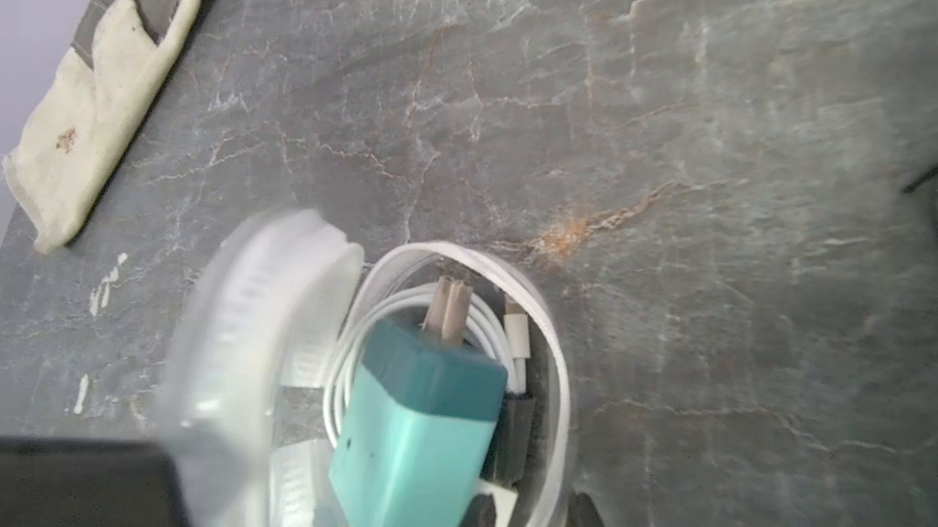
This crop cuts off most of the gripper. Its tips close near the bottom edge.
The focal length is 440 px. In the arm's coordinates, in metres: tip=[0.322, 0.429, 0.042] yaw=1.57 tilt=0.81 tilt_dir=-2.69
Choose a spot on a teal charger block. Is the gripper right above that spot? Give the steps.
Teal charger block: pixel (427, 390)
Going straight down, the gripper lands at: (575, 494)
Gap right in the image: about -0.024 m
Gap up in the image: about 0.026 m
Image right, in the arm's axes = (cos(yaw), sin(yaw)) = (cos(1.57), sin(1.57)) = (0.001, 1.000)
Image up, in the arm's axes = (-sin(yaw), cos(yaw)) = (-1.000, 0.001)
Move = gap right * image right + gap up * image up = -0.024 * (0.001, 1.000) + 0.026 * (-1.000, 0.001) = (-0.026, -0.024) m
Goal = tip + move = (0.322, 0.429) + (-0.026, -0.024) = (0.296, 0.405) m
Distance to move = sqrt((-0.026)^2 + (-0.024)^2) = 0.035 m
Lined up (within 0.02 m)? 0.035 >= 0.02, so no
